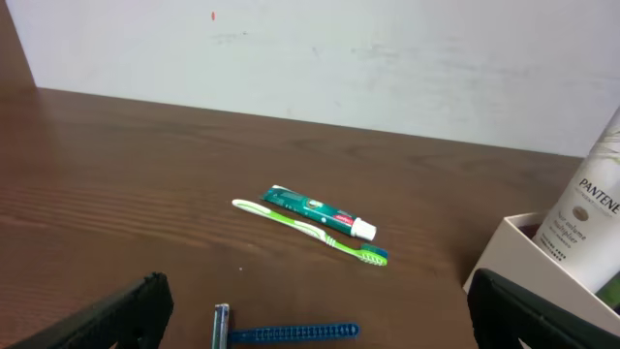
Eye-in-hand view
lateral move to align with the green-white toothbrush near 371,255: Right by 6.1 centimetres.
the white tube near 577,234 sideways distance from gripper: Right by 18.8 centimetres.
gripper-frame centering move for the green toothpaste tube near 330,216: Right by 2.1 centimetres / down by 12.5 centimetres.
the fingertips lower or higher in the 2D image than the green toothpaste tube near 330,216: Lower.
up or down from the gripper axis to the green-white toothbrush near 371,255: Down.
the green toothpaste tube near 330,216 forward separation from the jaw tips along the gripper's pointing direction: 22.6 centimetres.
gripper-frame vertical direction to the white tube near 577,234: Down.
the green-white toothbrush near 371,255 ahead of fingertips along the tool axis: 18.4 centimetres.
